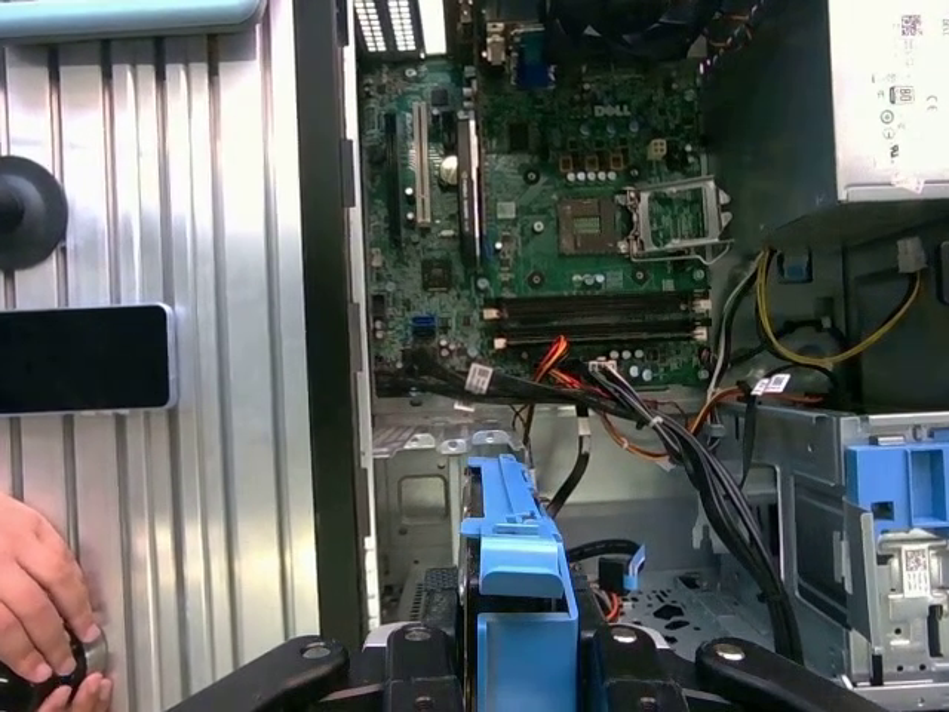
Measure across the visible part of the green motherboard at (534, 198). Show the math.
True size ≈ 20.8 cm
Edge pixels: (534, 71), (534, 364)
Size in pixels = 364 - 71 = 293 px
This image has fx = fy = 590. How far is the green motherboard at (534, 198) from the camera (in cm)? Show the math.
Distance = focal length * true size / size in pixels = 590 * 20.8 / 293 = 41.9 cm
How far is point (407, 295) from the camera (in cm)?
42.4
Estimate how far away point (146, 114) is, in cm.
43.8
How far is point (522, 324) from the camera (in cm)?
41.6
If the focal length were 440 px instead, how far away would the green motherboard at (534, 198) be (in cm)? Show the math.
Distance = focal length * true size / size in pixels = 440 * 20.8 / 293 = 31.2 cm
